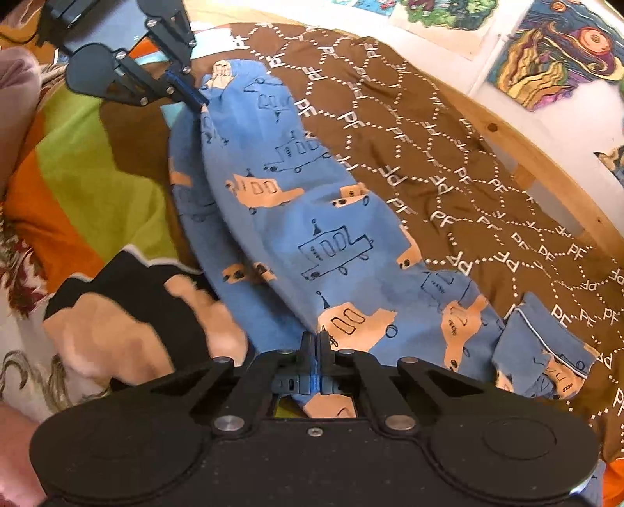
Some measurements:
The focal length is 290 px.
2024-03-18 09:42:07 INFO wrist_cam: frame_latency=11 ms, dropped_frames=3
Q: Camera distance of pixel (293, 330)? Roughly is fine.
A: around 195 mm
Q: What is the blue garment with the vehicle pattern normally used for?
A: Being worn as clothing
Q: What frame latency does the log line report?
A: 11 ms
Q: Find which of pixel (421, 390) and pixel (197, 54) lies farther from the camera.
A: pixel (197, 54)
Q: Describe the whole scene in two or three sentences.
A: A black gripper reaches over a bed piled with colourful patterned fabrics, and another black robotic gripper comes in from the upper left, at a blue garment printed with orange vehicles. Beneath the garment lies a brown cloth with white dotted lines and lettering. Behind it are a curved wooden rail and a white wall with colourful pictures.
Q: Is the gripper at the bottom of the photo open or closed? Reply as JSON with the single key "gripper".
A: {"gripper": "closed"}
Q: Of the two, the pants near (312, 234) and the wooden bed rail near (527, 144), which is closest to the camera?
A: the pants
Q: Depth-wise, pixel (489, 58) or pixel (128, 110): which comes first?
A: pixel (128, 110)
